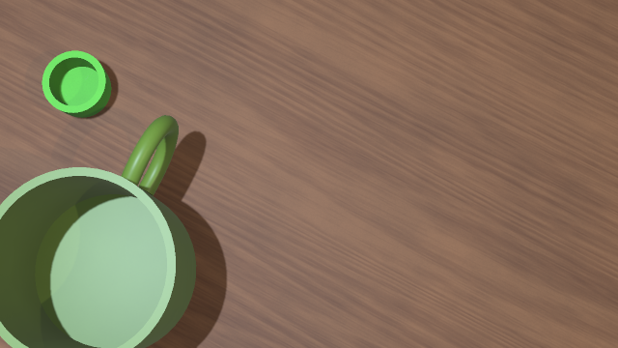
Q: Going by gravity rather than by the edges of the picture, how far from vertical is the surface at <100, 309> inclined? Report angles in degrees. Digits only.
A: 90
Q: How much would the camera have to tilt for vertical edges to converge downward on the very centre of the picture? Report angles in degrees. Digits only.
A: 8
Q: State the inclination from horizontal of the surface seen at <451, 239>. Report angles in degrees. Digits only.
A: 0
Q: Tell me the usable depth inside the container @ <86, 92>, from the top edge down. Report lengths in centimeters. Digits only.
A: 1.7
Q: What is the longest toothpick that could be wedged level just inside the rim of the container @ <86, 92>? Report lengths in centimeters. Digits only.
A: 2.9
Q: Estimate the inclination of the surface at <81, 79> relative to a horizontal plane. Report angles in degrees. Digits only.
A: 0
